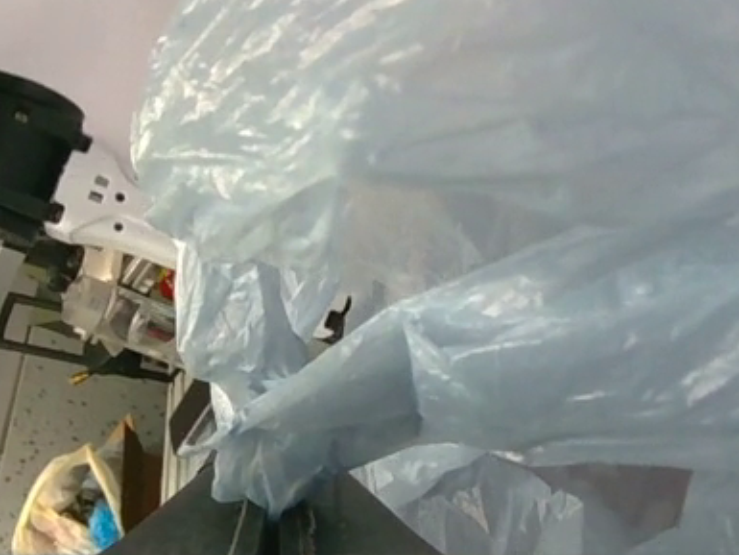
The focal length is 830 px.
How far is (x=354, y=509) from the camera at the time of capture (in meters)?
0.090

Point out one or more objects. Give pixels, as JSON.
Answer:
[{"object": "bag", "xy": [651, 219]}]

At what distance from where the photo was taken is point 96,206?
1.618 ft

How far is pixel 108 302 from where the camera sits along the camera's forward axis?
97.9 cm

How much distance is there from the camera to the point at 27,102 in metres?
0.491
